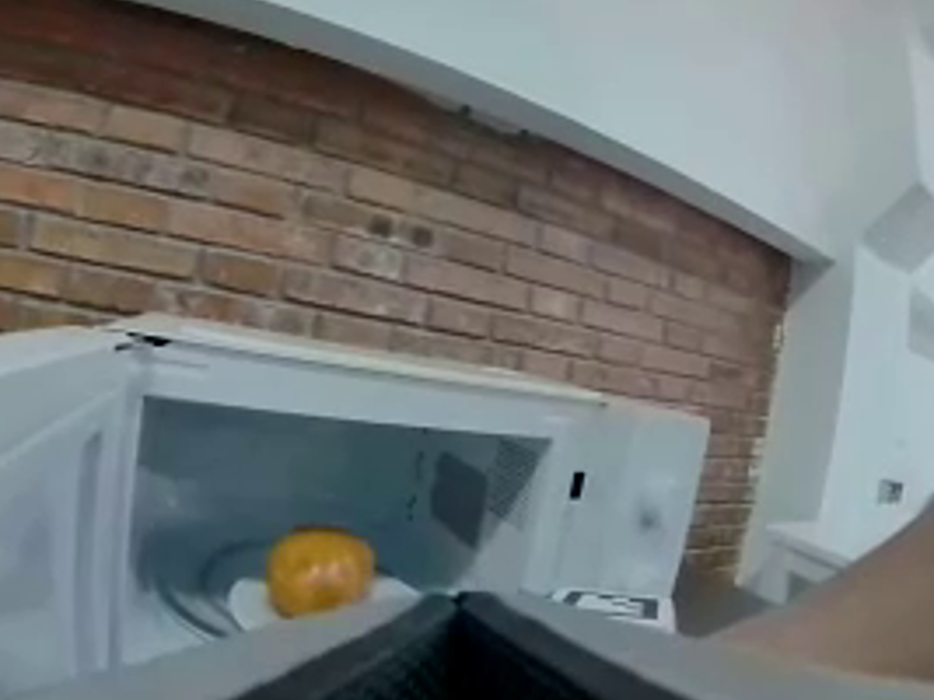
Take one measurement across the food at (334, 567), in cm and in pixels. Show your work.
Physical span ~ 7.6 cm
Edges: (268, 578), (372, 561)
Span in pixels = sqrt((372 - 268)**2 + (578 - 561)**2) = 105 px
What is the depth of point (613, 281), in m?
1.018
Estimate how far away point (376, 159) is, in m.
0.800
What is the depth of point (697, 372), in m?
1.144
